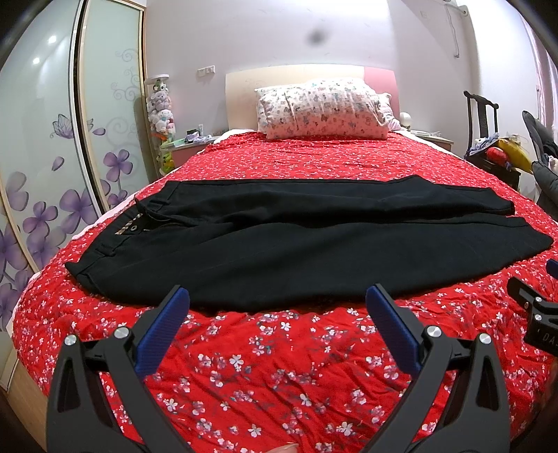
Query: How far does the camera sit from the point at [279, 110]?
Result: Depth: 105.1 cm.
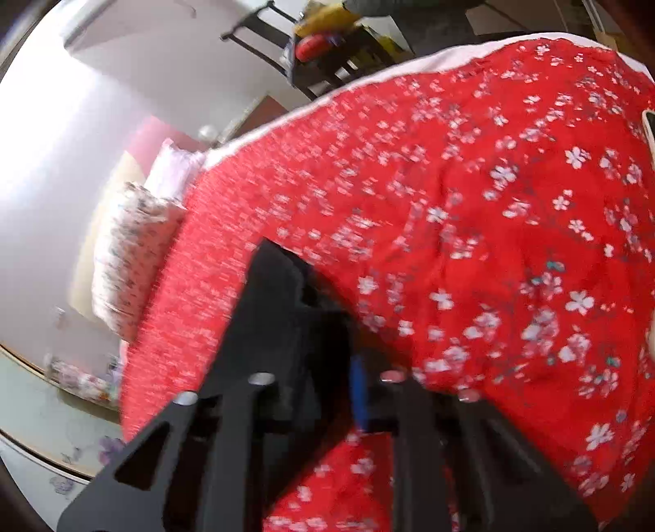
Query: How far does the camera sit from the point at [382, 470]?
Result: Depth: 8.8 cm.
